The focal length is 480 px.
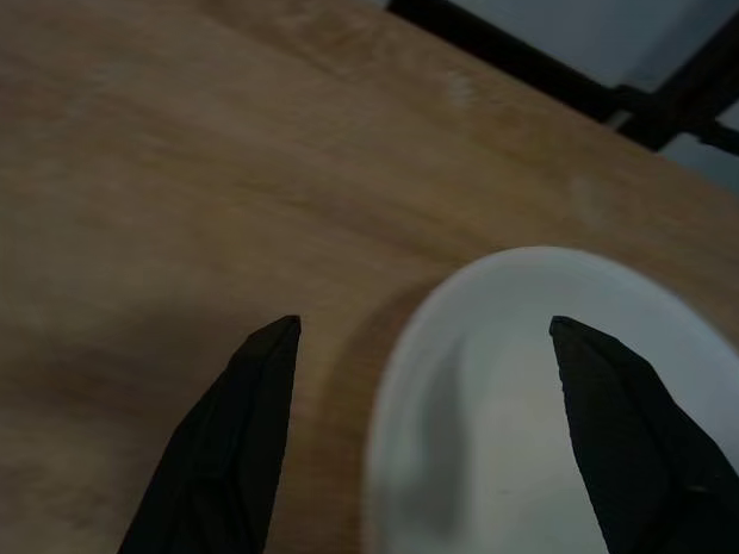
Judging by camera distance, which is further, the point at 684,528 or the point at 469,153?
the point at 469,153

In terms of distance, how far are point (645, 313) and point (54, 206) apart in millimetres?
199

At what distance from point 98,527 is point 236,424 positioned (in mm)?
57

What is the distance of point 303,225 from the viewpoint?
16.2cm

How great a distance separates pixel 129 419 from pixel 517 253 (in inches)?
4.94

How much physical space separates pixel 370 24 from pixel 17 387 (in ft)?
0.689

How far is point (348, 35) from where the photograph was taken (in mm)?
224

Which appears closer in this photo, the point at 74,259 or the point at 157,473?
the point at 157,473

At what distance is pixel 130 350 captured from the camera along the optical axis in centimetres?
12.3

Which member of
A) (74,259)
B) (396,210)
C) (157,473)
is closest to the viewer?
(157,473)

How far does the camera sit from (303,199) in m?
0.168

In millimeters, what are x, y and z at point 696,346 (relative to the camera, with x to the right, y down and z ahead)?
(123, 26, 180)

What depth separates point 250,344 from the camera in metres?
0.092

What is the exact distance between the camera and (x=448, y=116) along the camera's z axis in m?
0.223

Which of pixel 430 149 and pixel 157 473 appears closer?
pixel 157 473

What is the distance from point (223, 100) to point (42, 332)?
0.332 ft

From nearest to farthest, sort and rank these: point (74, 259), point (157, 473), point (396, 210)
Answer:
point (157, 473) → point (74, 259) → point (396, 210)

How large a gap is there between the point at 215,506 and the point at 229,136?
0.437ft

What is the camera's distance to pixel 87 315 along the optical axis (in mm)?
123

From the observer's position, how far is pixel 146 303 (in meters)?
0.130

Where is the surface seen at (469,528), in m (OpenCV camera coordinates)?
(0.026, 0.066, 0.127)

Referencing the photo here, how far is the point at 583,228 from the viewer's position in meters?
0.221

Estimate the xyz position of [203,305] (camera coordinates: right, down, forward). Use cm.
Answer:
(-4.7, 0.8, 13.6)
